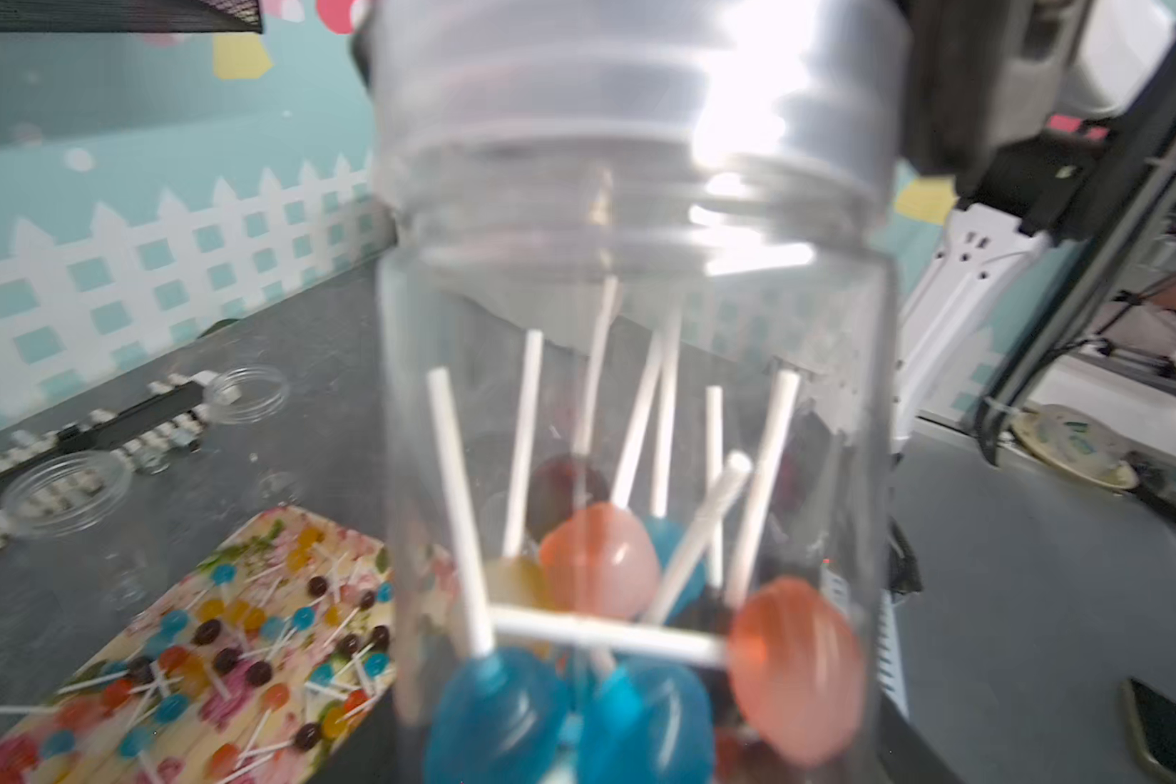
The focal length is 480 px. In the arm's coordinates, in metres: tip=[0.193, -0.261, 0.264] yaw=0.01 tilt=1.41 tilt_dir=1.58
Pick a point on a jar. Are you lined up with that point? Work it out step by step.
Jar: pixel (636, 387)
Going straight down, the gripper lands at: (630, 613)
Error right in the image ≈ 0.000 m
Error up in the image ≈ -0.001 m
Image right, in the arm's axes = (cos(yaw), sin(yaw)) = (cos(0.01), sin(0.01)) = (1.000, 0.010)
Image up, in the arm's axes = (-sin(yaw), cos(yaw)) = (-0.010, 1.000)
Move = error right * image right + error up * image up = 0.000 * (1.000, 0.010) + (-0.001) * (-0.010, 1.000) = (0.000, -0.001) m
New position = tip + move = (0.193, -0.261) + (0.000, -0.001) = (0.193, -0.262) m
Distance to move = sqrt(0.000^2 + (-0.001)^2) = 0.001 m
Lined up (within 0.02 m)? 0.001 < 0.02, so yes
